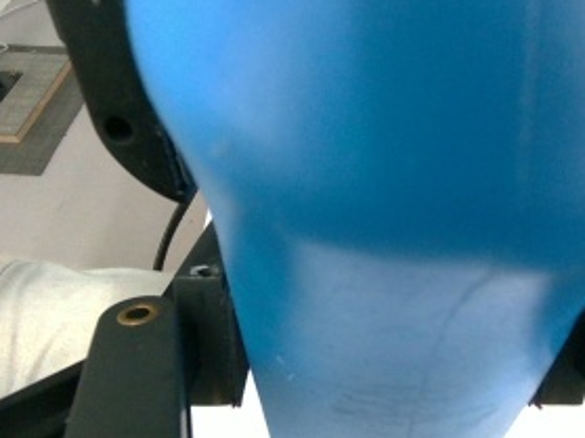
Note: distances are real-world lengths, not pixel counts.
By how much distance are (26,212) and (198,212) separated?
0.427 m

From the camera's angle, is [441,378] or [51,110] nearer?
[441,378]

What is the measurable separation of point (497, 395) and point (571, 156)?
0.049 m

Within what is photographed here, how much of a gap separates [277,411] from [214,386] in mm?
16

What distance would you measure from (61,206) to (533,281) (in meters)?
1.288

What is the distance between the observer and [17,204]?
118.8cm

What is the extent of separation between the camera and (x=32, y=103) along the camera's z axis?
1.376m

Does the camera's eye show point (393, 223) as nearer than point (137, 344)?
Yes

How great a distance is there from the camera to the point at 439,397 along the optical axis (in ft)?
0.226

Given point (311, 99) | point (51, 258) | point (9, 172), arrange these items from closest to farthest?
point (311, 99)
point (51, 258)
point (9, 172)

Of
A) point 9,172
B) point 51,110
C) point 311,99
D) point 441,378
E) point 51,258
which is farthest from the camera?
point 51,110

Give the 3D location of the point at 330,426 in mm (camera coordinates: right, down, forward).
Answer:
(7, 37, 81)

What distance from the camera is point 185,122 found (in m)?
0.044

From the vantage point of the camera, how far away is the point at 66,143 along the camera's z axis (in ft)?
4.344

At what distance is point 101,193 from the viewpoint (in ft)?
3.980

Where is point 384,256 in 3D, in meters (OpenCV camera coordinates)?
(0.010, 0.004, 0.047)

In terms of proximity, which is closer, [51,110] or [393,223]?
[393,223]

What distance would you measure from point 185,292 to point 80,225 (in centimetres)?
118.1

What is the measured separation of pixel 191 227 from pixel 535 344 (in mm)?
1083

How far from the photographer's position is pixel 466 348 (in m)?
0.059

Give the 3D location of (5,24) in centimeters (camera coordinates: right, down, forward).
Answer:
(-100.4, -68.7, 165.1)

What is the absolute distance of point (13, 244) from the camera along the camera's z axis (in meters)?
1.115

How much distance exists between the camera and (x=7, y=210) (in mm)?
1175
